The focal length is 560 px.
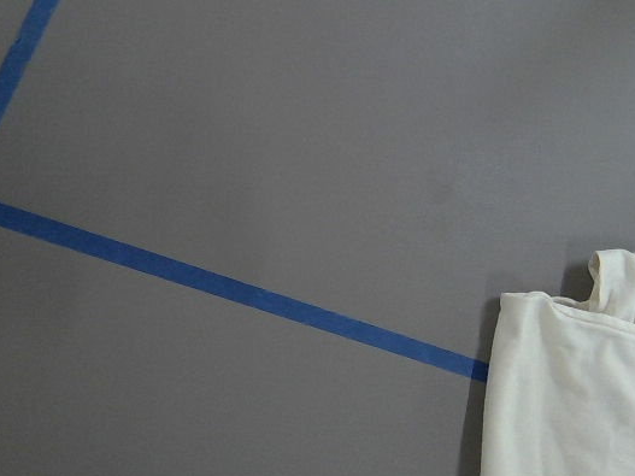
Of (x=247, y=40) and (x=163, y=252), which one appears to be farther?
(x=247, y=40)

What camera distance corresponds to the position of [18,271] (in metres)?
0.239

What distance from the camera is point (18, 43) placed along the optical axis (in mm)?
256

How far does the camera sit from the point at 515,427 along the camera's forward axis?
284 millimetres

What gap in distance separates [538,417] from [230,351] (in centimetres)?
16.2

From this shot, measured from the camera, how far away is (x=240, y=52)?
285mm

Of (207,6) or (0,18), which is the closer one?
(0,18)

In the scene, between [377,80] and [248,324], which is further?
[377,80]

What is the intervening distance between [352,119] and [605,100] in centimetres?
17.1

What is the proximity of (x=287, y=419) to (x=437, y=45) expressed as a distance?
0.722 ft

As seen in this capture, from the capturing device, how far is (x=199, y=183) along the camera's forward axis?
0.876ft

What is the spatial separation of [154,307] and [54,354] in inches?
1.75

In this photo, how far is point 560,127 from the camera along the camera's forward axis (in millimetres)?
335

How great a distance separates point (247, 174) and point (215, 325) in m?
0.075

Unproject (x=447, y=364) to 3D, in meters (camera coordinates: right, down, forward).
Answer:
(0.066, 0.064, 0.286)

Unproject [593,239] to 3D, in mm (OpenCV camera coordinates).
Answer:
(162, 1, 327)

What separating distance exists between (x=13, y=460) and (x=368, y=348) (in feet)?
0.521

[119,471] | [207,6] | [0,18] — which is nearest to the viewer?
[119,471]

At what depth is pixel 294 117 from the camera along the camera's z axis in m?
0.287

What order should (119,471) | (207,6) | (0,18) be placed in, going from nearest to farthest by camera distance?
1. (119,471)
2. (0,18)
3. (207,6)

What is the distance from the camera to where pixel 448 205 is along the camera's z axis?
30.3 cm

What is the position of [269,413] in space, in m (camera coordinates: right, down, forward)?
(-0.022, 0.080, 0.256)

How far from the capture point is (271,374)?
10.23 inches
